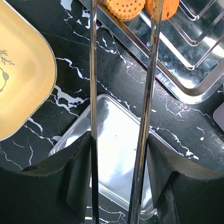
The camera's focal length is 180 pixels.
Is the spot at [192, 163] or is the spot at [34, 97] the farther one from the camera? The spot at [34, 97], I'd say.
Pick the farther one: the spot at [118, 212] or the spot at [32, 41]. The spot at [118, 212], by depth.
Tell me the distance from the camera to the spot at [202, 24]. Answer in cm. 23.1 centimetres or so.
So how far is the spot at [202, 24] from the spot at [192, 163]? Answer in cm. About 21.8 centimetres.
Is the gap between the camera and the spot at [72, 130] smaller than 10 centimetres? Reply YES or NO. NO
